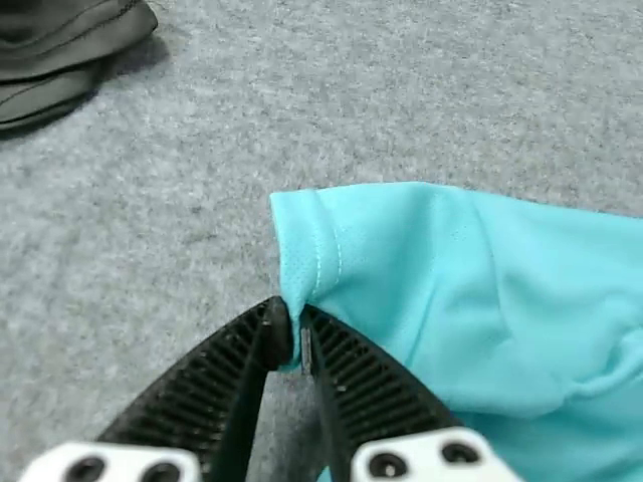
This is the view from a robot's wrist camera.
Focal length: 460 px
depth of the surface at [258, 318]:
12 cm.
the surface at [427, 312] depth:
15 cm.
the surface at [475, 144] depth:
22 cm.
